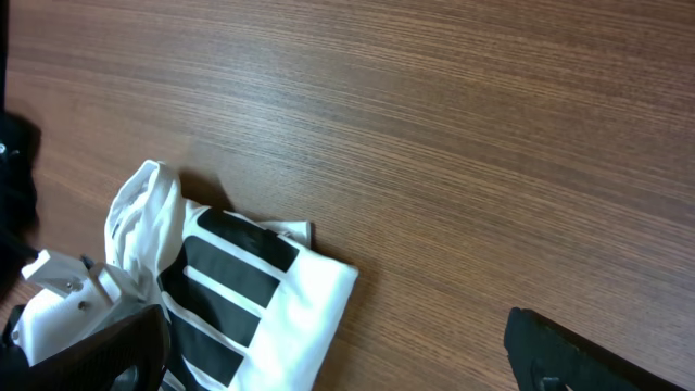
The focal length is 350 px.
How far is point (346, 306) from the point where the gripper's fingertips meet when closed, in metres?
0.198

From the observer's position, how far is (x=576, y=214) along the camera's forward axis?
0.781 ft

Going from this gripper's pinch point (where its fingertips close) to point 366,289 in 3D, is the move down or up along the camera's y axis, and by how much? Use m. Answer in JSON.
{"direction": "down", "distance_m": 0.041}

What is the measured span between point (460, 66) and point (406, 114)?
5.2 cm

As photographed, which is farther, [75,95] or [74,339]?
[75,95]

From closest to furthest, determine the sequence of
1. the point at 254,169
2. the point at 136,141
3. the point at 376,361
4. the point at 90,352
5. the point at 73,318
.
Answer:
the point at 90,352 < the point at 73,318 < the point at 376,361 < the point at 254,169 < the point at 136,141

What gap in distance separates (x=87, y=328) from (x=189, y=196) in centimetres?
13.4

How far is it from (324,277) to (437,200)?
0.102 metres

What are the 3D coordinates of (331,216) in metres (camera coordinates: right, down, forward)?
(-0.010, 0.018, 0.290)

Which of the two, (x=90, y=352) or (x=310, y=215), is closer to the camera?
(x=90, y=352)

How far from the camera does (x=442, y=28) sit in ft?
0.870

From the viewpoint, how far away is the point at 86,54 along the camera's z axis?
37.3 centimetres

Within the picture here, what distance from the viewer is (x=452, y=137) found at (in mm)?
263

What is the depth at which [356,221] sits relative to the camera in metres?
0.284

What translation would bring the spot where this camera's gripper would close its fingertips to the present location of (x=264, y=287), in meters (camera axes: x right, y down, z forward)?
(-0.060, 0.035, 0.171)

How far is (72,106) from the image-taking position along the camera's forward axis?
37.9 centimetres

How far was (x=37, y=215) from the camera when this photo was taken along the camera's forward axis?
1.290ft

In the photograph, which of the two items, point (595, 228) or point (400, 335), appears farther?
point (400, 335)

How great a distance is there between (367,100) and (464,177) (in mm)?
96

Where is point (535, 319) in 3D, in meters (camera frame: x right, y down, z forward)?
(0.046, 0.030, 0.083)

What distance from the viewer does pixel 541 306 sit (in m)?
0.244

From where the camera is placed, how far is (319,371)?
0.291m

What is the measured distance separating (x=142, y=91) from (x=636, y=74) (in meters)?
0.413

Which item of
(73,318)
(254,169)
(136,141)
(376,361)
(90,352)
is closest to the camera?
(90,352)

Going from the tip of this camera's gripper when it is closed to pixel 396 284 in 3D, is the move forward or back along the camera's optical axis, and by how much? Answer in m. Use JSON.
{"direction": "forward", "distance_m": 0.179}

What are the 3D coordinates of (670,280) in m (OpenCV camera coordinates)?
(0.208, 0.055, 0.222)

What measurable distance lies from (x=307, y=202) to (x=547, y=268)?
185mm
